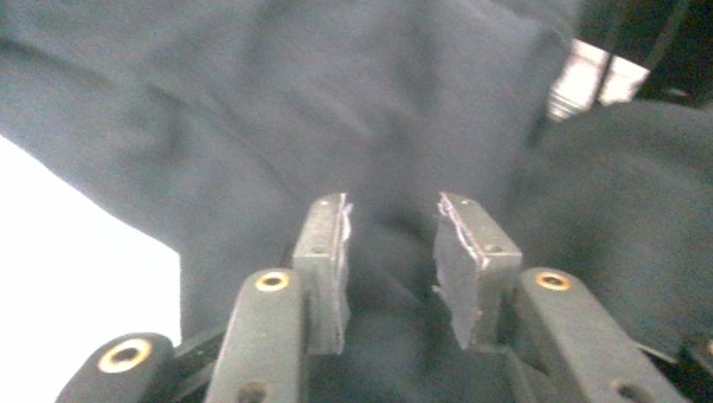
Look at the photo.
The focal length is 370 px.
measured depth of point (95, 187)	16.2 cm
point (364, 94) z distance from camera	16.9 cm
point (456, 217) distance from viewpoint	9.1 cm
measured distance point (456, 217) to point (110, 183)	15.2 cm
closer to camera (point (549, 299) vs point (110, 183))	point (549, 299)
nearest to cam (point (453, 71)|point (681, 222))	point (453, 71)
